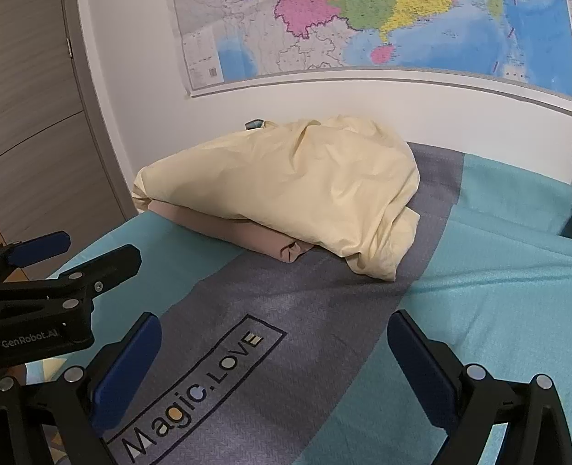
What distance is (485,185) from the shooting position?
26.7 cm

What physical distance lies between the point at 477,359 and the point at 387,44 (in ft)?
1.179

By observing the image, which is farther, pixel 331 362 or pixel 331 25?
pixel 331 25

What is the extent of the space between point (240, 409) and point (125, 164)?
1281 mm

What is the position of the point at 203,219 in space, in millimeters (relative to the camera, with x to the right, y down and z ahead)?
(-87, -14, 294)

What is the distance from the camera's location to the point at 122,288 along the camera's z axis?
0.837 ft

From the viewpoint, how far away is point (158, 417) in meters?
0.142

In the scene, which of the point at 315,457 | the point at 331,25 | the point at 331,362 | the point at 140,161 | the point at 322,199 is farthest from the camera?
the point at 140,161

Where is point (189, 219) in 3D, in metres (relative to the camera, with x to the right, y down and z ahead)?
(-0.109, -0.015, 0.310)

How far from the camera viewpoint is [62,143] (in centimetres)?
89.5

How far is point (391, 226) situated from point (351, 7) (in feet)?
1.001

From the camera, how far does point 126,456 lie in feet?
0.379

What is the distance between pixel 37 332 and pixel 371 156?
0.872ft

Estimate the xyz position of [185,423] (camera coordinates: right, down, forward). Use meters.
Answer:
(-0.061, 0.119, 0.140)

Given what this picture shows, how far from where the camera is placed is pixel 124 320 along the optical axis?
0.713ft

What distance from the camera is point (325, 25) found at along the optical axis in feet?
1.065

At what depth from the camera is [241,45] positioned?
1.404ft

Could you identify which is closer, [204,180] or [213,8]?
[204,180]

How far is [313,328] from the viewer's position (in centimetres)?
19.2

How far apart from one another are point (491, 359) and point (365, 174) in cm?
17.8

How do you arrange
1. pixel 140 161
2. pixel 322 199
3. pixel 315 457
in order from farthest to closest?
pixel 140 161 → pixel 322 199 → pixel 315 457

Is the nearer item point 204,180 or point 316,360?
point 316,360

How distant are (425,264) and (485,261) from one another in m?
0.063
